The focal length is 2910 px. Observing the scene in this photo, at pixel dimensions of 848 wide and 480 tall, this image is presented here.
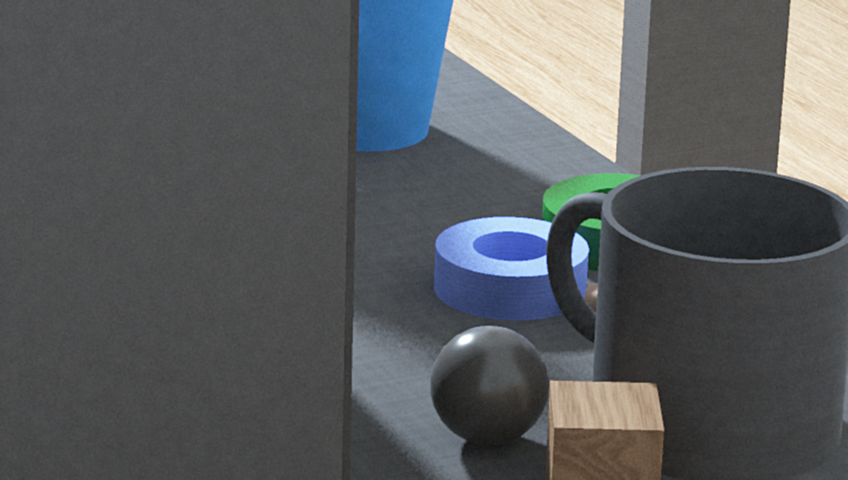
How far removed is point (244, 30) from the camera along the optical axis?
842 millimetres

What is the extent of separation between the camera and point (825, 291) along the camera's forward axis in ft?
3.322

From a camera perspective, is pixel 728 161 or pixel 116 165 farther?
pixel 728 161

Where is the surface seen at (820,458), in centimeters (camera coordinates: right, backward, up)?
(14.2, -104.2, -7.8)

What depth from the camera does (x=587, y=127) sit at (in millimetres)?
3819

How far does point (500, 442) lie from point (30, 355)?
0.226 meters

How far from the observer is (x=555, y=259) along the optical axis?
3.598ft

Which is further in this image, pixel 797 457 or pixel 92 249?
pixel 797 457

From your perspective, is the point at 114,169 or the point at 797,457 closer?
the point at 114,169

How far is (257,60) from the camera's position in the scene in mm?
846

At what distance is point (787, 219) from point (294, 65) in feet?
0.949

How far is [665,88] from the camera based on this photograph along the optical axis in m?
3.117

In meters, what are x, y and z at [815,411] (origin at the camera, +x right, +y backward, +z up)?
(0.139, -1.031, -0.061)

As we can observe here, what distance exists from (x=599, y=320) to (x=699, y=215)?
0.067 m

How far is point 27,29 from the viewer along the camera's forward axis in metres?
0.833

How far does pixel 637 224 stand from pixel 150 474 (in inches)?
10.02

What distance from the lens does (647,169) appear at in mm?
3145
